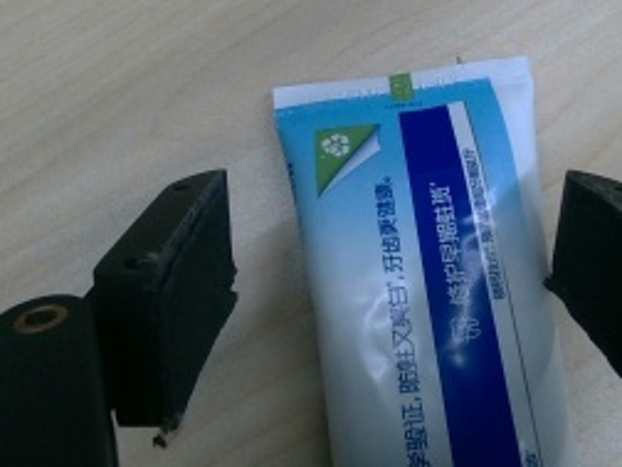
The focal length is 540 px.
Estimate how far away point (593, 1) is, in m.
0.133
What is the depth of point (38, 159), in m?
0.132
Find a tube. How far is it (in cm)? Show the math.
Pixel: (418, 282)
Edges: (311, 285), (545, 261)
Span in pixels = sqrt((545 - 311)^2 + (285 - 261)^2) = 235 px
Real span ≈ 4.2 cm
Depth = focal length * real span / span in pixels = 540 * 4.2 / 235 = 9.7 cm
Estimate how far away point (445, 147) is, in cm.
10.5
